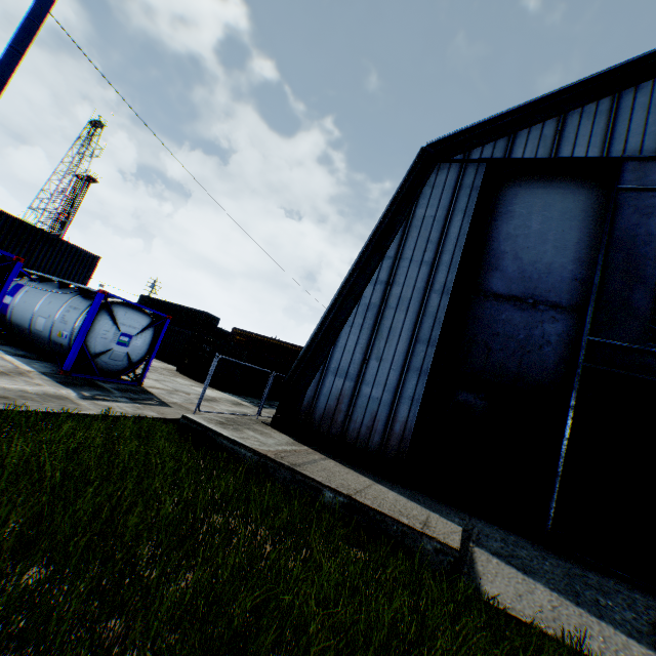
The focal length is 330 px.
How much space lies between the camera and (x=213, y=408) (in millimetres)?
13609

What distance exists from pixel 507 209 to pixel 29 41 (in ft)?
41.1

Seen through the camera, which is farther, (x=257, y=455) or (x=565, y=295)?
(x=565, y=295)

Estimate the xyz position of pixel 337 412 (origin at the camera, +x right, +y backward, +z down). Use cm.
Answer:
(31, -1048, 270)

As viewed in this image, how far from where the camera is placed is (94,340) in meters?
11.4

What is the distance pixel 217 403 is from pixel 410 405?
9.46 metres

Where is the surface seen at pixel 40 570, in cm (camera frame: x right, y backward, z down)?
(-242, -276, 204)

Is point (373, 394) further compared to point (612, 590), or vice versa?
point (373, 394)

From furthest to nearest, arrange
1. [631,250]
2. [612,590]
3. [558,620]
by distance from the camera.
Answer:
1. [631,250]
2. [612,590]
3. [558,620]

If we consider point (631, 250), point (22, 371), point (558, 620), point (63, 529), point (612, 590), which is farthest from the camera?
point (22, 371)

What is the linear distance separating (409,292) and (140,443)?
840 centimetres

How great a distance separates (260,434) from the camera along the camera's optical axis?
30.2 feet

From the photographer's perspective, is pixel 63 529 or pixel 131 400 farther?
pixel 131 400

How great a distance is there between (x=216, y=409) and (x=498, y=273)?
11.7 m

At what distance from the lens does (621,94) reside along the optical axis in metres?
9.94

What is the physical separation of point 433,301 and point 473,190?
13.4ft

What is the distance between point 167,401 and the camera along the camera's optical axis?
11961 millimetres

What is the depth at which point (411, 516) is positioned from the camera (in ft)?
20.9

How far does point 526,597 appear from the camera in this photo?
5414 mm

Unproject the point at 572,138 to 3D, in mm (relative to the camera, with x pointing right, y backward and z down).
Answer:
(7546, -10125, -5838)

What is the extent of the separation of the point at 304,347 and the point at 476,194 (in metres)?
7.62

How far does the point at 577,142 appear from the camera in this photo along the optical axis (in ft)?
32.9

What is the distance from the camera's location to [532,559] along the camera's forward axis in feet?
21.3
